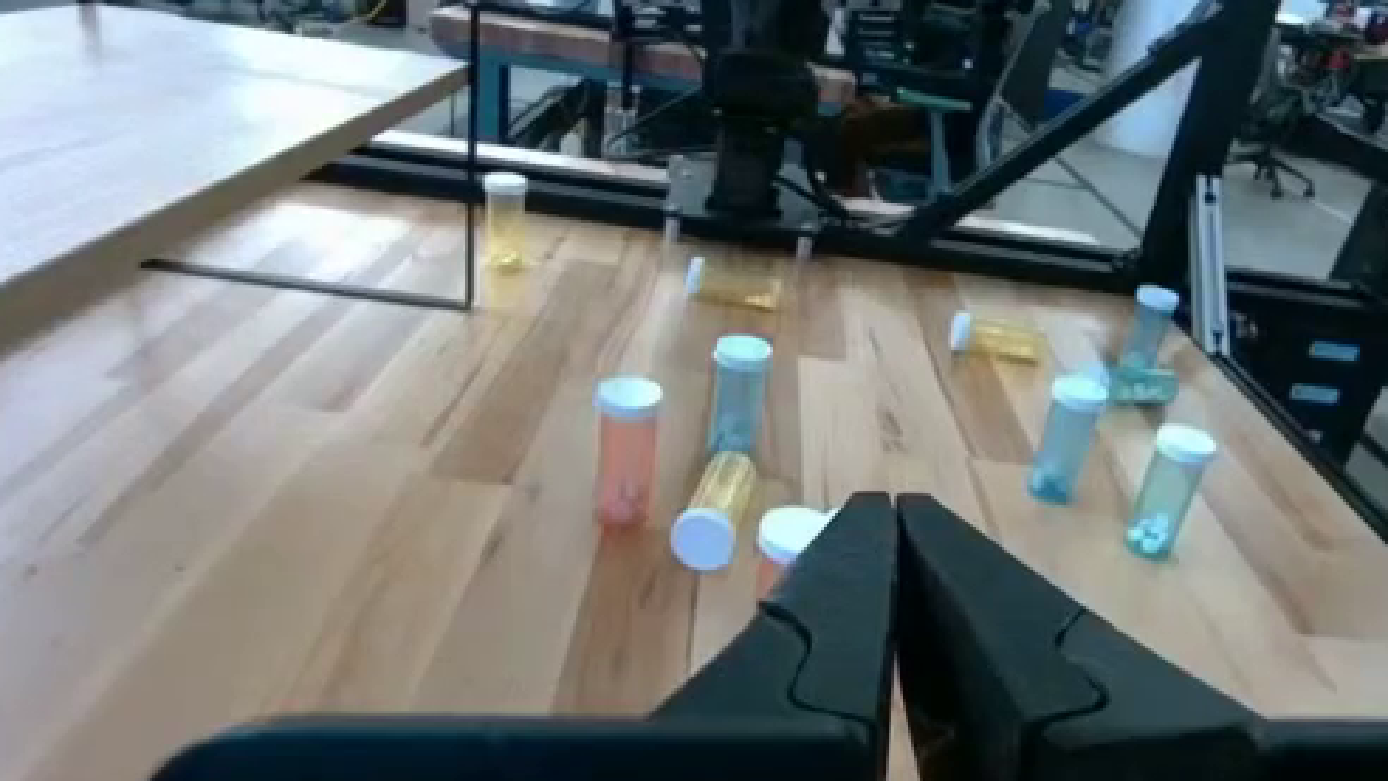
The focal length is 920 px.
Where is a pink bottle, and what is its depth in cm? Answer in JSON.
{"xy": [627, 390], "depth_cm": 37.1}
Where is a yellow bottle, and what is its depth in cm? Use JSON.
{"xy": [997, 339], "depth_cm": 62.0}
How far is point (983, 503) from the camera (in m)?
0.454
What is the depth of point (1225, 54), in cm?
68.5
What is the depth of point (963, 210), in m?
0.737
